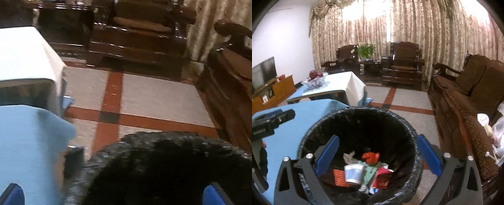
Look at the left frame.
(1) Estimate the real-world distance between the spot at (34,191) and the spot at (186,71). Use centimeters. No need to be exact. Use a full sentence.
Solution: From the spot at (34,191) to the spot at (186,71) it is 215 cm.
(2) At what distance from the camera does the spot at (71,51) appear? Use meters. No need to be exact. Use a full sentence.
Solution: The distance between the lens and the spot at (71,51) is 2.08 m.
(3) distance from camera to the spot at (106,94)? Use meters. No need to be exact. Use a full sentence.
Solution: The spot at (106,94) appears at a camera distance of 1.58 m.
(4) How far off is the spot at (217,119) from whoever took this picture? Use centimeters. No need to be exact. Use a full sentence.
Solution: Relative to the camera, the spot at (217,119) sits at a depth of 145 cm.
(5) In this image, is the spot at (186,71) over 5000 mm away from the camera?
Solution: no
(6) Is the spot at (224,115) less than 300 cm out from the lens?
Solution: yes
